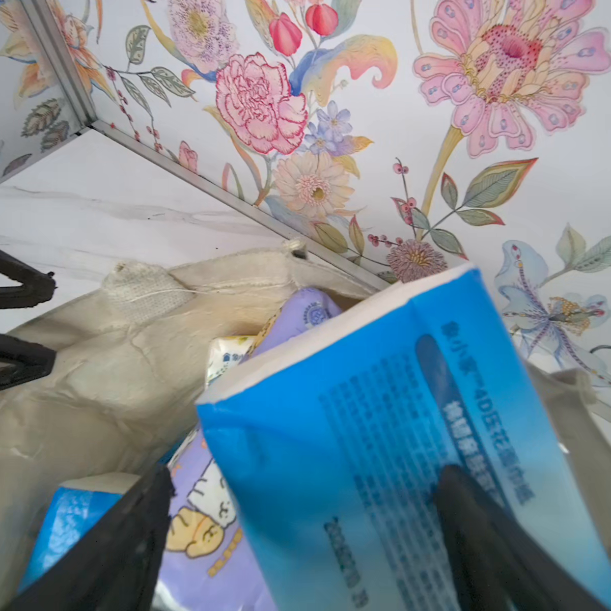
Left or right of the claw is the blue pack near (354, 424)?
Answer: Right.
